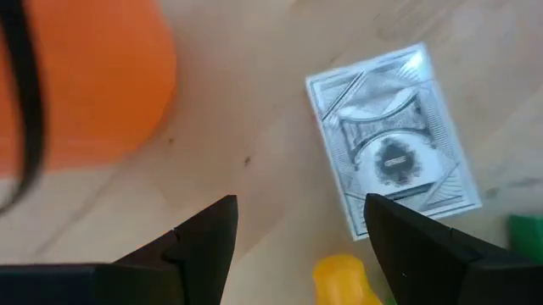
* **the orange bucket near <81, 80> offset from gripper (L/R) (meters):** left: 0.079
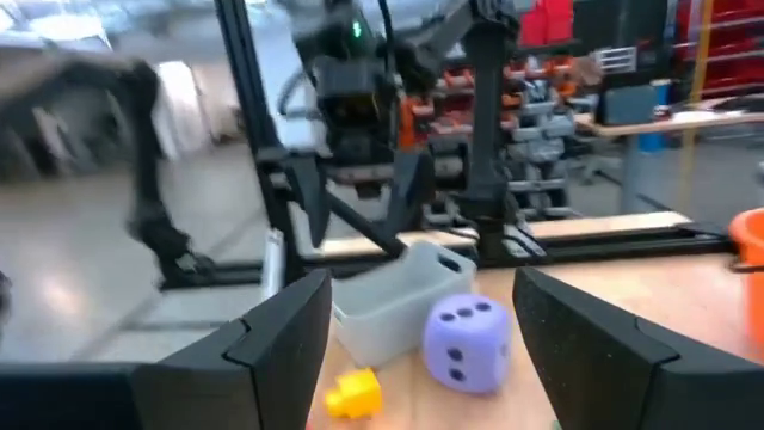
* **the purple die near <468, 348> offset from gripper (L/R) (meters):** right: 0.076
